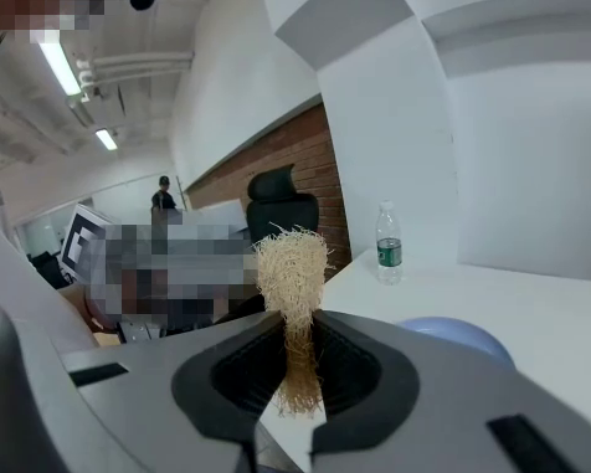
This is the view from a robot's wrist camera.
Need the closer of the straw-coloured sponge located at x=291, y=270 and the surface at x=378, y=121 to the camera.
the straw-coloured sponge located at x=291, y=270

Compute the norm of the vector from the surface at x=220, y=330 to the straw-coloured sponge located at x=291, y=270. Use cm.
4.6 cm

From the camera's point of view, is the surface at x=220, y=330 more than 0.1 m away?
no

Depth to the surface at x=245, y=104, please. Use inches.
43.2 in

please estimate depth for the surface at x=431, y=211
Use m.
0.463 m

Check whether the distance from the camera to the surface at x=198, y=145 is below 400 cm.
yes

